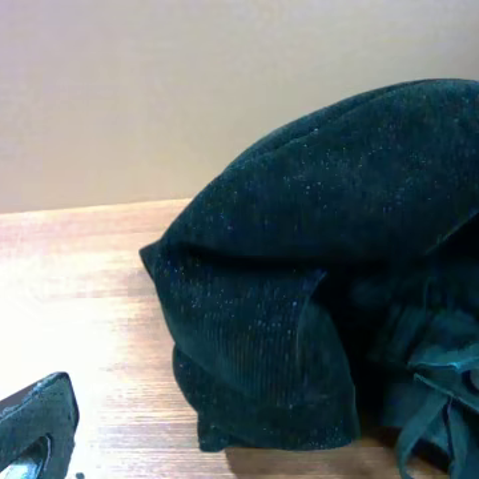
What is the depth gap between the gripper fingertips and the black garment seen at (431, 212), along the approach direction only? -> 4 in.
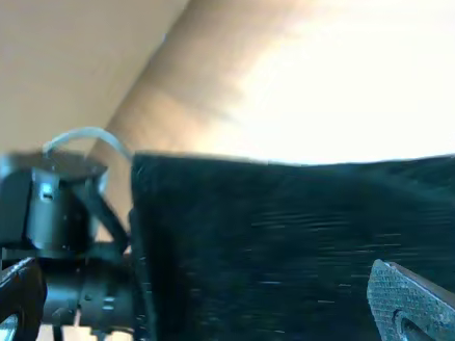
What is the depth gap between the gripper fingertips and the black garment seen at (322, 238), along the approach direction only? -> 5 in.
